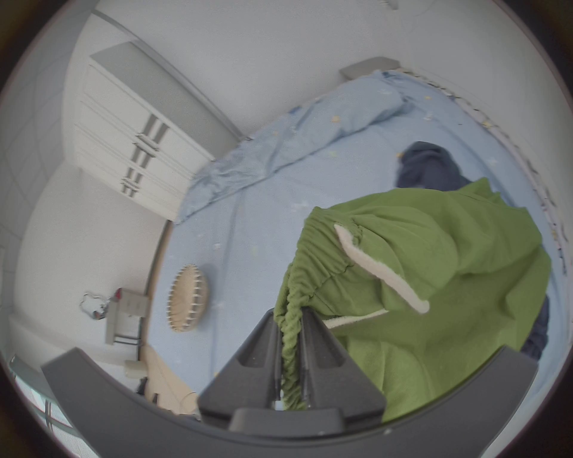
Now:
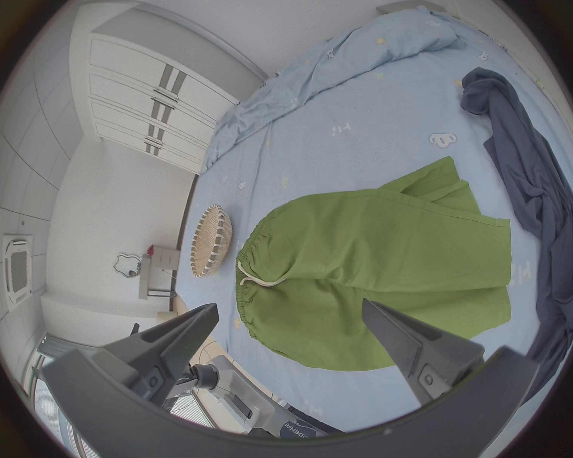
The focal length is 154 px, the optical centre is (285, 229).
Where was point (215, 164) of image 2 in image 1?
[190, 218]
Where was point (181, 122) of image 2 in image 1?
[159, 170]
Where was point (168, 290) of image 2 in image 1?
[136, 338]
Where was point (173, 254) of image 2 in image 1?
[142, 300]
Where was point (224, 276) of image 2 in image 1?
[201, 332]
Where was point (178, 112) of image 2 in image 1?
[157, 161]
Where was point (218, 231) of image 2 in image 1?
[196, 290]
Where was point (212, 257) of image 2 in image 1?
[191, 315]
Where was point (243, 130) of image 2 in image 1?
[218, 191]
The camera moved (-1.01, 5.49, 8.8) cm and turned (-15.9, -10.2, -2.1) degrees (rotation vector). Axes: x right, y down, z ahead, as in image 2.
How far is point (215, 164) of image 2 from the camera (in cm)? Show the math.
Match in image 1: (190, 218)
Lens distortion: too large to triangulate
Depth ≈ 95.1 cm
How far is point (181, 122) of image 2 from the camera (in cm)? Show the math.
Match in image 1: (159, 170)
Lens distortion: too large to triangulate
Depth ≈ 113.8 cm
